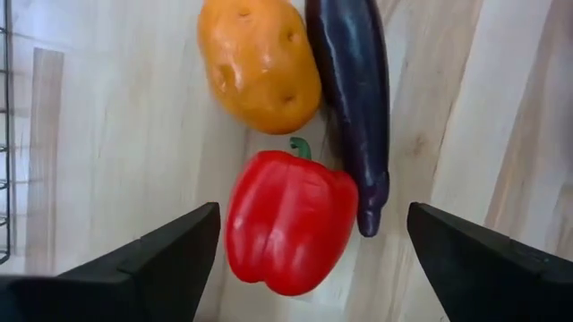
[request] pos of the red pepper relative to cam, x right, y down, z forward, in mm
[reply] (0, 27, 140)
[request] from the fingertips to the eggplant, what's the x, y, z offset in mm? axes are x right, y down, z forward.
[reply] (27, -57, 61)
